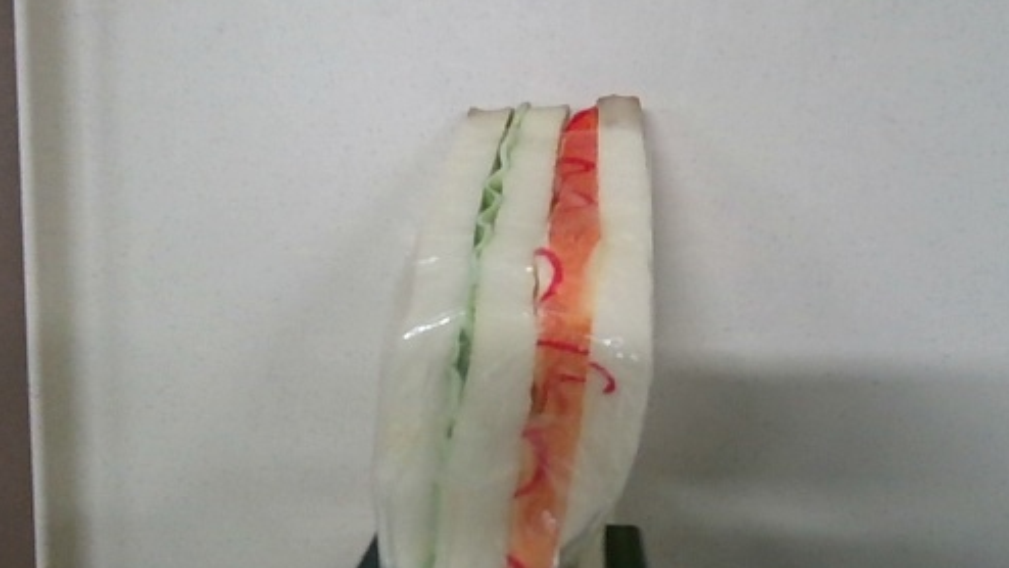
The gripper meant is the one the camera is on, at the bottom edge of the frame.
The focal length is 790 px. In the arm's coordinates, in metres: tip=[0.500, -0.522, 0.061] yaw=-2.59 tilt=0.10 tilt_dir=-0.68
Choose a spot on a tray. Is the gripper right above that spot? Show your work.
Tray: pixel (918, 56)
Where the gripper would land: (512, 564)
Gap right in the image ≈ 0.102 m
Gap up in the image ≈ 0.114 m
Image right, in the arm's axes = (cos(yaw), sin(yaw)) = (cos(-2.59), sin(-2.59)) = (-0.852, -0.524)
Image up, in the arm's axes = (-sin(yaw), cos(yaw)) = (0.524, -0.852)
Move = gap right · image right + gap up · image up = 0.102 · (-0.852, -0.524) + 0.114 · (0.524, -0.852) = (-0.027, -0.151) m
Target = tip + move = (0.500, -0.522) + (-0.027, -0.151) = (0.473, -0.673) m
Distance to move = √((-0.027)² + (-0.151)²) = 0.153 m
Lined up (within 0.02 m)? 0.153 ≥ 0.02, so no
